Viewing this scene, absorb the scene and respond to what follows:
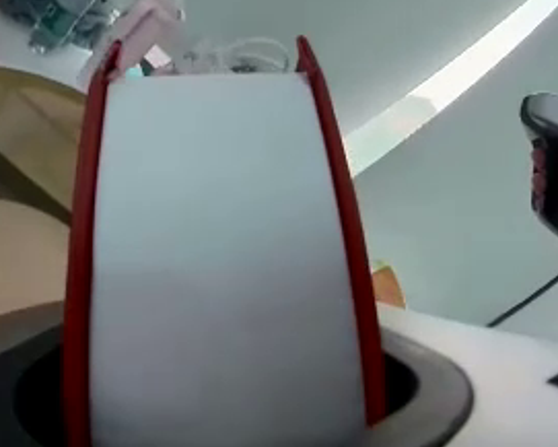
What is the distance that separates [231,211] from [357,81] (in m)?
0.833

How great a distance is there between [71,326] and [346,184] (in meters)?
0.095

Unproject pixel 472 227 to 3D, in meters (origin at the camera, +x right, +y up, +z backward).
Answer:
(0.797, -0.049, -1.262)

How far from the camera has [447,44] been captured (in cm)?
75.7

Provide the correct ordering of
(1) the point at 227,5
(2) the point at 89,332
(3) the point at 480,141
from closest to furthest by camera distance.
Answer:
(2) the point at 89,332 < (1) the point at 227,5 < (3) the point at 480,141

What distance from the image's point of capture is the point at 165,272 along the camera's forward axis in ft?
0.290

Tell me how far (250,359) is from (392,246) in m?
1.232

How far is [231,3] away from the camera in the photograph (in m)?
0.608

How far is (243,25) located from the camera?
0.653 metres

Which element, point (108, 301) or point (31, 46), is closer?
point (108, 301)

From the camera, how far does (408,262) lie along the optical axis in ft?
4.374

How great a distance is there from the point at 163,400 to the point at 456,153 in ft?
3.681

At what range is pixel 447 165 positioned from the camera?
3.325ft

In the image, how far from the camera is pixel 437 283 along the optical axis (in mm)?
1494

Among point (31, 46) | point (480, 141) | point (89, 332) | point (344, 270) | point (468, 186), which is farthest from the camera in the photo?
point (468, 186)

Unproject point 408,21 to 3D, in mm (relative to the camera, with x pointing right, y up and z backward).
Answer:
(369, 503, -702)

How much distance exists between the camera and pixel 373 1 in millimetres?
653

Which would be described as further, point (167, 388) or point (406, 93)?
point (406, 93)

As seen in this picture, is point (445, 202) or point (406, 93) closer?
point (406, 93)

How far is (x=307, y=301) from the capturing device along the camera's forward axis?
0.097 metres

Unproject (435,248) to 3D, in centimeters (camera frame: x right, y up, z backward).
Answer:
(64.4, -12.0, -130.2)

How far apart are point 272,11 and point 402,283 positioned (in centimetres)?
124.1

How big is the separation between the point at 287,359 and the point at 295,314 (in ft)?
0.043
